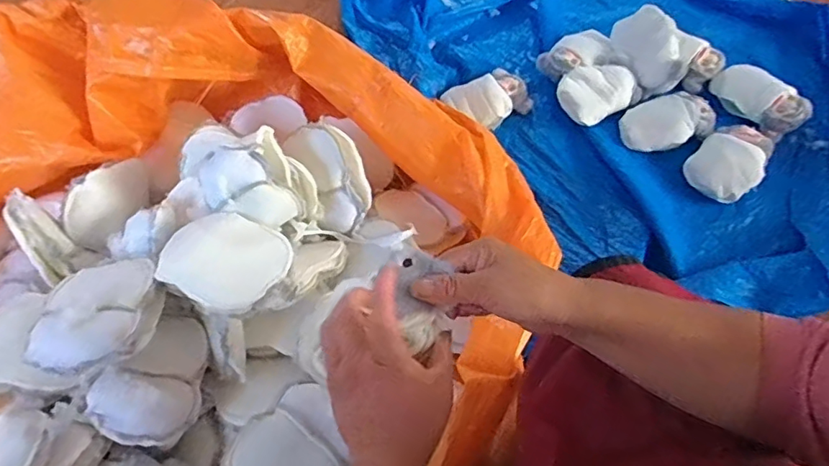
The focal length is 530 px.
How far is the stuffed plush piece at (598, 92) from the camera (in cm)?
111.5
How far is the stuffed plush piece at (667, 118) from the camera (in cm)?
107.0
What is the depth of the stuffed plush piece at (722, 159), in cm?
100.9
